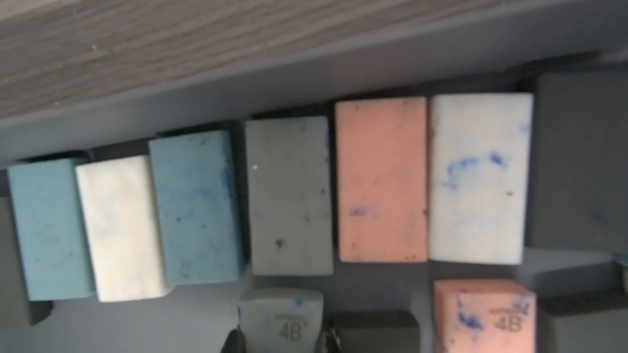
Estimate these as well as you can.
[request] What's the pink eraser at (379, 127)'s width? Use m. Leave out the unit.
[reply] 0.025
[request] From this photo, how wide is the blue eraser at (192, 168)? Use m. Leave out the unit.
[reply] 0.026
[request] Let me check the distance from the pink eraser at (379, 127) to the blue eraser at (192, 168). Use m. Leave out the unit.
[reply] 0.057
